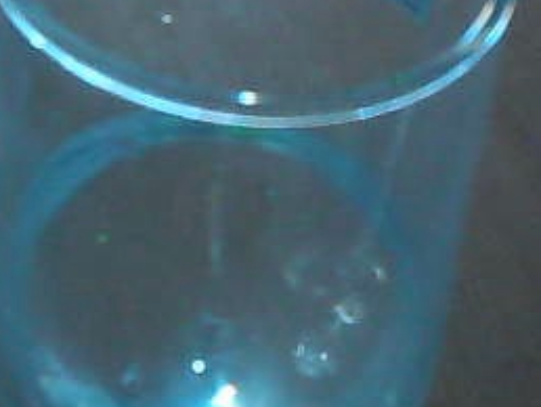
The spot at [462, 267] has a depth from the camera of 34.8 cm.
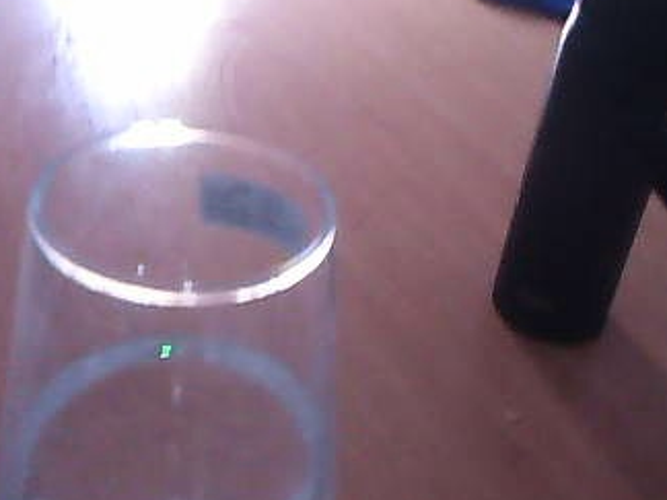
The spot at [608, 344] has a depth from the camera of 50.0 cm.
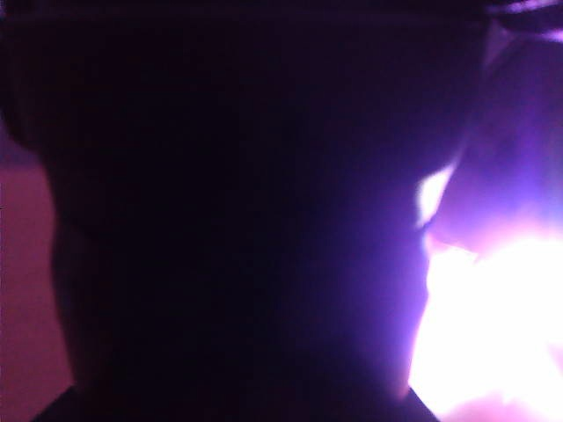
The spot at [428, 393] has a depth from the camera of 67.6 cm.
